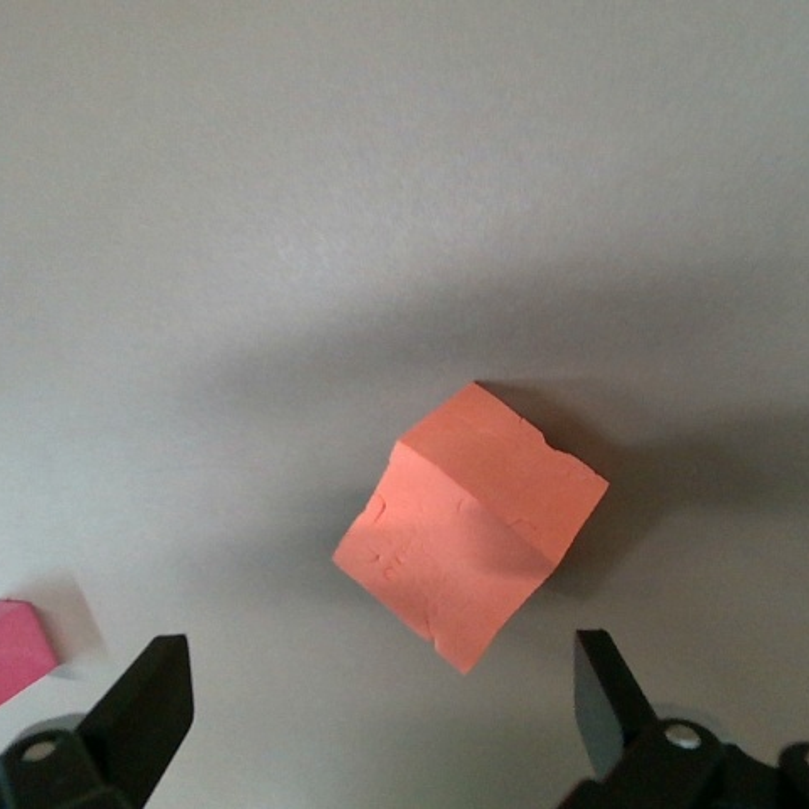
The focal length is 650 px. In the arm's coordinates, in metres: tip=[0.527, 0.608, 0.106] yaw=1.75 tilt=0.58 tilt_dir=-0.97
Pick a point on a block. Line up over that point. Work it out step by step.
Block: at (477, 509)
Going straight down, the gripper lands at: (452, 572)
Offset right in the picture ≈ 0.007 m
Offset up in the picture ≈ 0.022 m
Picture right, in the arm's axes = (cos(yaw), sin(yaw)) = (cos(1.75), sin(1.75)) = (-0.178, 0.984)
Picture up, in the arm's axes = (-sin(yaw), cos(yaw)) = (-0.984, -0.178)
Move = offset right × picture right + offset up × picture up = 0.007 × (-0.178, 0.984) + 0.022 × (-0.984, -0.178) = (-0.023, 0.003) m
Goal = tip + move = (0.527, 0.608) + (-0.023, 0.003) = (0.504, 0.611) m
Distance to move = √((-0.023)² + 0.003²) = 0.023 m
Lined up to begin with (within 0.02 m)? 0.023 ≥ 0.02, so no
